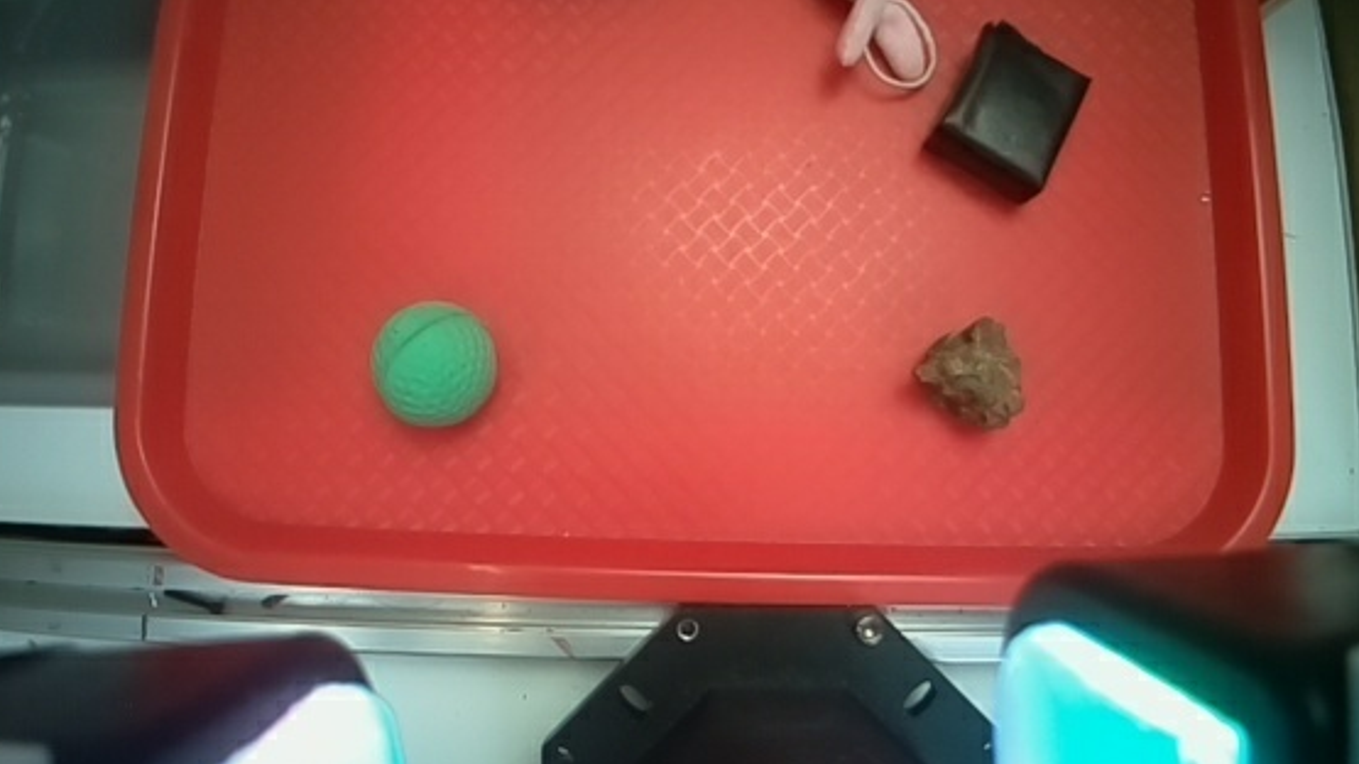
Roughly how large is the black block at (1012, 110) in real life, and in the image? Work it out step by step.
Physical size: about 5.0 cm
Edge pixels: (978, 178), (1043, 49)
Size in pixels = sqrt((1043 - 978)^2 + (178 - 49)^2) = 144 px
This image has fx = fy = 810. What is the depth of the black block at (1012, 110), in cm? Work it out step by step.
Distance = focal length * physical size / size in pixels = 810 * 5.0 / 144 = 28.1 cm
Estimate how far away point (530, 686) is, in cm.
28.1
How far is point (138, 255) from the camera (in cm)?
28.4
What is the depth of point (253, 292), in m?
0.290
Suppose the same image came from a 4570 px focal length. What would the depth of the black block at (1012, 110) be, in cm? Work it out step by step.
Distance = focal length * physical size / size in pixels = 4570 * 5.0 / 144 = 158.7 cm
